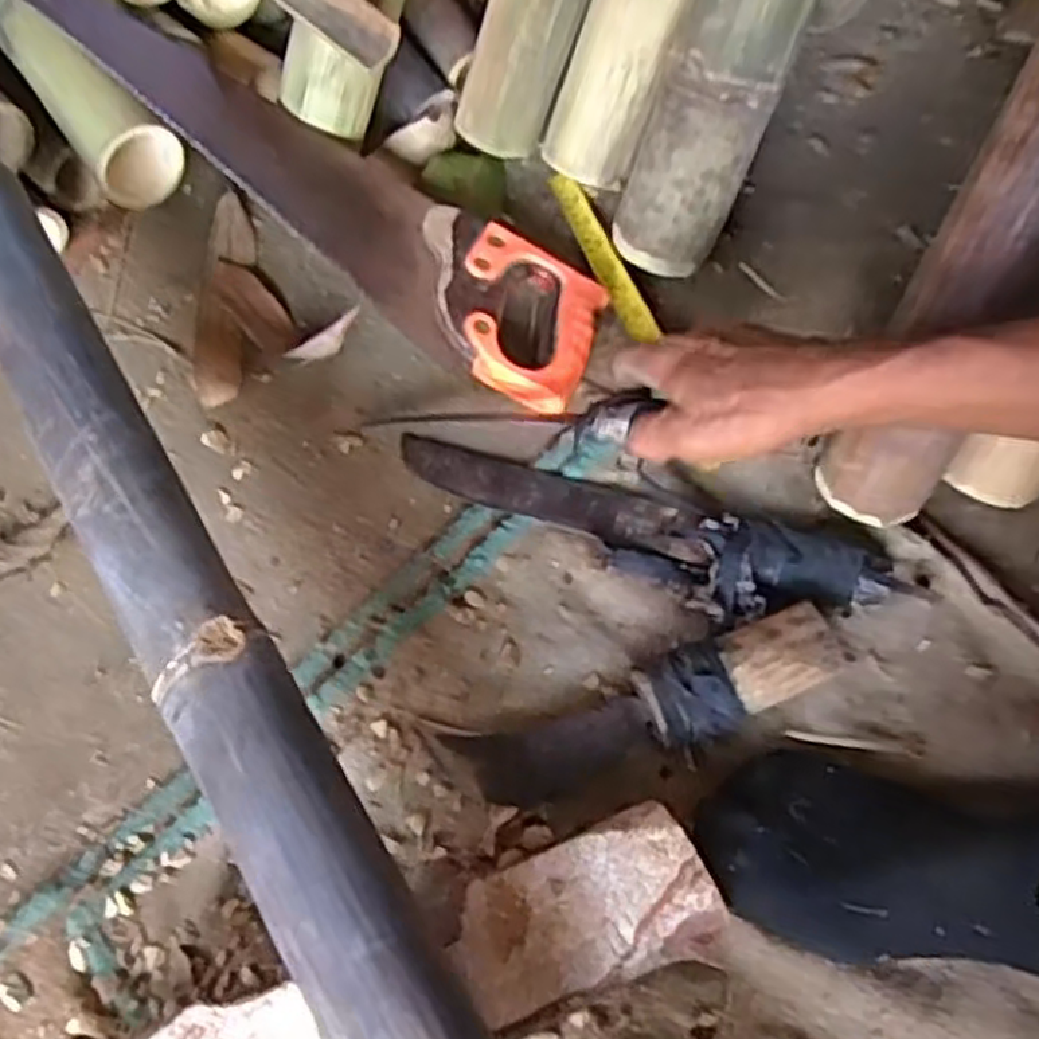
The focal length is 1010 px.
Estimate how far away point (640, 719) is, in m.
0.559
